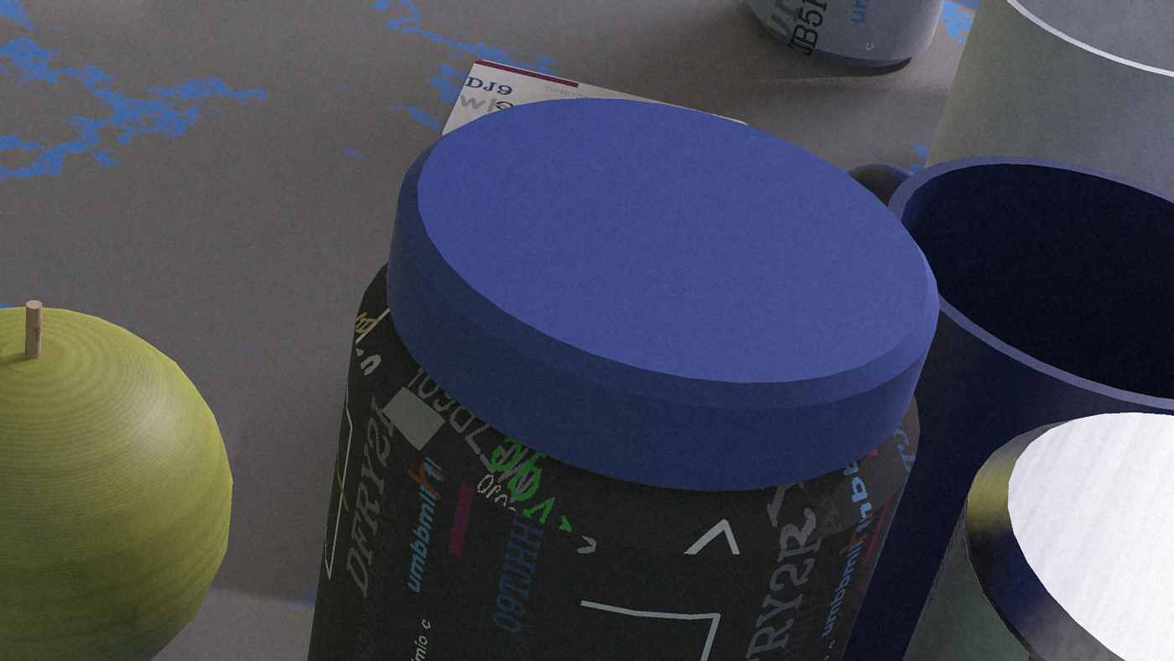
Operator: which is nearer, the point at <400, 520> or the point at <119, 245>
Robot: the point at <400, 520>
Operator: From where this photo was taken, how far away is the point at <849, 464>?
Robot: ~21 centimeters
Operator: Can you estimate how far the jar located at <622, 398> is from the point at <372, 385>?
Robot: ~4 centimeters
